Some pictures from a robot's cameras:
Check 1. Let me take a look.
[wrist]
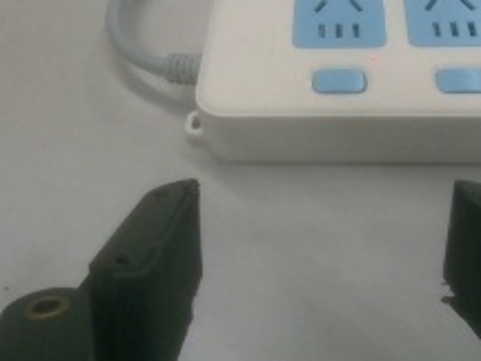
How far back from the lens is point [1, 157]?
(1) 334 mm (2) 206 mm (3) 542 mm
(2) 206 mm
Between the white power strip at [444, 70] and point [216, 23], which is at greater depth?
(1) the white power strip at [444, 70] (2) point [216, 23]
(2) point [216, 23]
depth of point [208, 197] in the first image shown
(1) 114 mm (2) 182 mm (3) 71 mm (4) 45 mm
(2) 182 mm
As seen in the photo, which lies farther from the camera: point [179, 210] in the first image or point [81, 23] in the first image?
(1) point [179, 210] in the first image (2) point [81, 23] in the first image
(2) point [81, 23] in the first image
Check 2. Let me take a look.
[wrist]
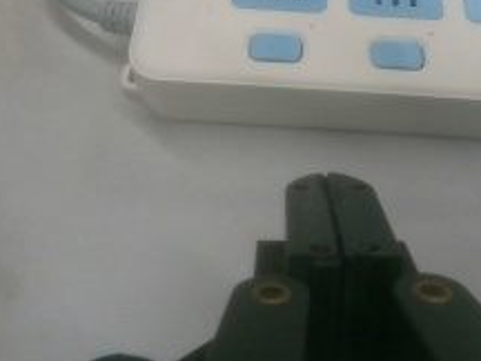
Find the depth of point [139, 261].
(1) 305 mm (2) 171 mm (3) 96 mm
(2) 171 mm
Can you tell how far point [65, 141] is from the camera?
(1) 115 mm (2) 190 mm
(2) 190 mm
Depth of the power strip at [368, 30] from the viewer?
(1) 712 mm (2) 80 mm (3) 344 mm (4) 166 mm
(4) 166 mm
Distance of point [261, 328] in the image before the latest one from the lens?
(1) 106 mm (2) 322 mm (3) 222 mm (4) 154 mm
(4) 154 mm
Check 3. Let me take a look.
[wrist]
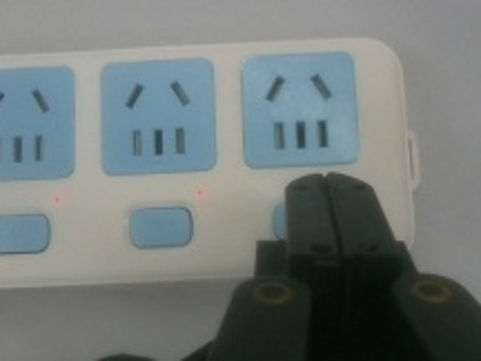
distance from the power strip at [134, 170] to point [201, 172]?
20 mm
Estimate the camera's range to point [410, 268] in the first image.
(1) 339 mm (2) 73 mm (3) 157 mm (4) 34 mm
(3) 157 mm
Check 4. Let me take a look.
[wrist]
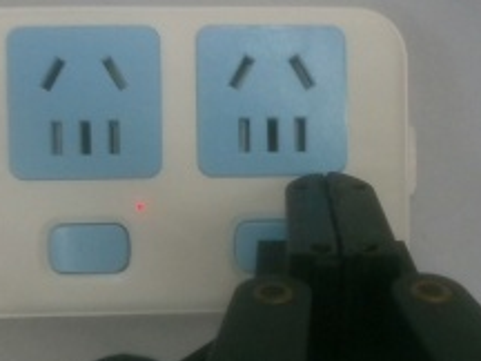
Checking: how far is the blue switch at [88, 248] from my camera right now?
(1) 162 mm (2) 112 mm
(2) 112 mm
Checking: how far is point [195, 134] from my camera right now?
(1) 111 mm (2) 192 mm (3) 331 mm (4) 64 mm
(1) 111 mm
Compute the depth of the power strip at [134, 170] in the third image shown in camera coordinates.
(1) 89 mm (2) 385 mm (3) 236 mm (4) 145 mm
(4) 145 mm
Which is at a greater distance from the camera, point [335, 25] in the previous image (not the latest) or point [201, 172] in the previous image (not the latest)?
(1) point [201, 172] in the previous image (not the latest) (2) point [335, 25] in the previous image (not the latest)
(2) point [335, 25] in the previous image (not the latest)
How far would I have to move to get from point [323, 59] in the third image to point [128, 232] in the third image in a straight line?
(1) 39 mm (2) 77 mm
(2) 77 mm
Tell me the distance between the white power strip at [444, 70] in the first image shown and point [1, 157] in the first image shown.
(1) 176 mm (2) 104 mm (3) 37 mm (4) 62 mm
(1) 176 mm
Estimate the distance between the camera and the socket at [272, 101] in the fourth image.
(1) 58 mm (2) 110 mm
(2) 110 mm
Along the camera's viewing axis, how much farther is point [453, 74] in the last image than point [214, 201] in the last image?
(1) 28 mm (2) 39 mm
(1) 28 mm
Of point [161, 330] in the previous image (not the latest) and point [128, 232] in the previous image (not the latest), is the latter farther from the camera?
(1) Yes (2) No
(2) No
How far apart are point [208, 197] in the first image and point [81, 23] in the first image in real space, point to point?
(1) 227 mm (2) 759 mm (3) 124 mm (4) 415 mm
(3) 124 mm
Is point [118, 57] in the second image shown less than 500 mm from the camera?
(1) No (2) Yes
(2) Yes
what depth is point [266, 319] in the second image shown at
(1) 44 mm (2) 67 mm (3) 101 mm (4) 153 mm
(2) 67 mm
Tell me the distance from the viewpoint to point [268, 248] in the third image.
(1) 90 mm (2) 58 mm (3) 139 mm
(1) 90 mm
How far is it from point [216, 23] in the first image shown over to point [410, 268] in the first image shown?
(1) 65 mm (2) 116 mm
(2) 116 mm
